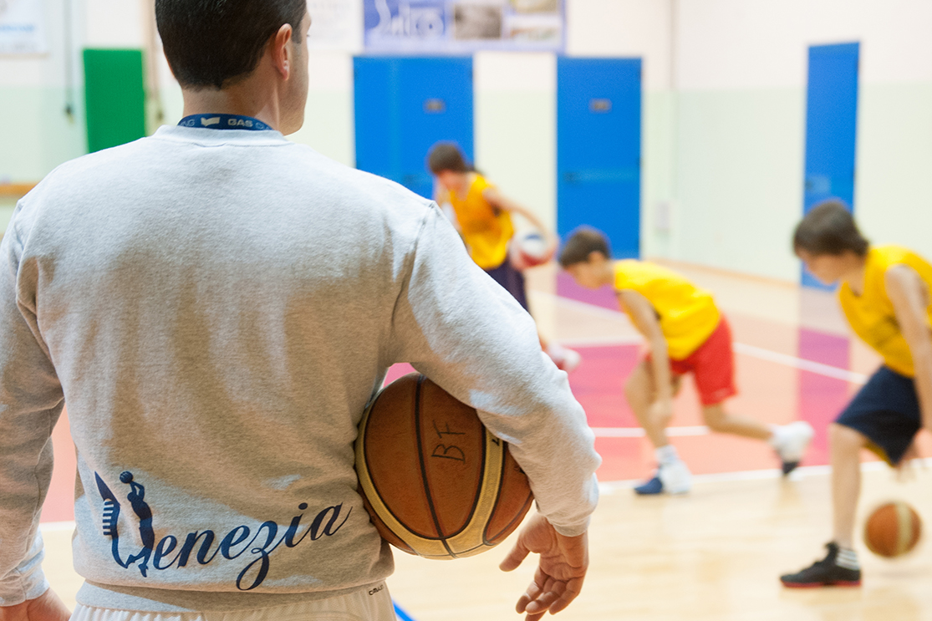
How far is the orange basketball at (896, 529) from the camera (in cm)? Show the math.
Endpoints: (864, 528), (921, 528)
True span ≈ 20.5 cm
Apparent span = 921 − 864 = 57 px
Focal length ≈ 1350 px
Distance from the camera = focal length × true span ÷ apparent span = 1350 × 20.5 ÷ 57 = 485.5 cm
